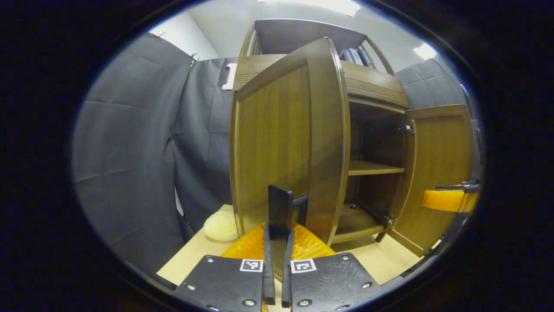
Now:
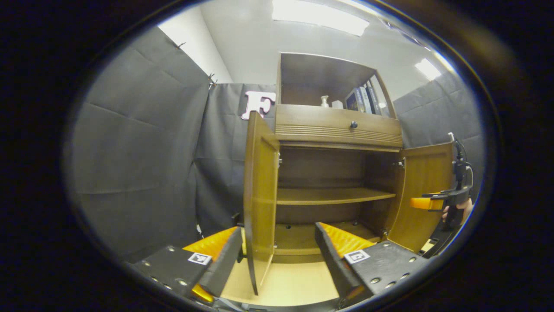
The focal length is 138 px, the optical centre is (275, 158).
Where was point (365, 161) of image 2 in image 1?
[363, 130]
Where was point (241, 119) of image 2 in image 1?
[221, 90]
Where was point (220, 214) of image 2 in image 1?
[201, 193]
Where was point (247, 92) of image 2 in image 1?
[229, 65]
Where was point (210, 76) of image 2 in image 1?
[192, 55]
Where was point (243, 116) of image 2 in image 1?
[223, 87]
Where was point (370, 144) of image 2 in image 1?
[367, 98]
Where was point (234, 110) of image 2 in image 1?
[214, 82]
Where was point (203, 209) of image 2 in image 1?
[185, 189]
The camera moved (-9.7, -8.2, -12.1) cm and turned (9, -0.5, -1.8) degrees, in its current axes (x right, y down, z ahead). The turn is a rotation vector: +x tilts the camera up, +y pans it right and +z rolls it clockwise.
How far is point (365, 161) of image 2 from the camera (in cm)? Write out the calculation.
Match in image 1: (363, 130)
Lens distortion: too large to triangulate
Estimated depth ≈ 77.5 cm
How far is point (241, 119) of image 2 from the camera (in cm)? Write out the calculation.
Match in image 1: (221, 90)
Lens distortion: too large to triangulate
Estimated depth ≈ 103.6 cm
